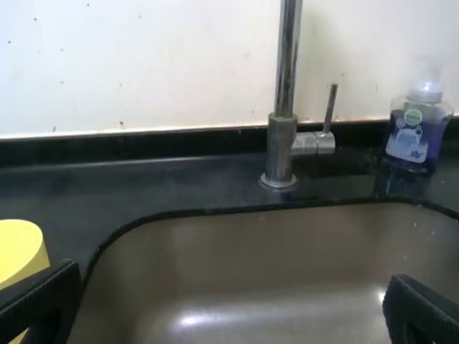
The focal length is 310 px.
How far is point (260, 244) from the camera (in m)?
0.424
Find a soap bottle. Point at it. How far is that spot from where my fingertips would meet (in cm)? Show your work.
Where the fingertips would meet: pixel (234, 286), depth ≈ 9.7 cm
Soap bottle: pixel (422, 114), depth ≈ 44.5 cm
Forward = object depth - fingertip depth = 44.5 - 9.7 = 34.8 cm
Right of the fingertips ≈ 27.0 cm
Down from the fingertips ≈ -12.2 cm
Distance = √(forward² + right² + down²) = √(34.8² + 27.0² + (-12.2)²) = 45.7 cm
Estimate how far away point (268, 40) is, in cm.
45.0
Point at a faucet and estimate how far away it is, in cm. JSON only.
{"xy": [290, 143], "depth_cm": 41.2}
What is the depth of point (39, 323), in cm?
7.8
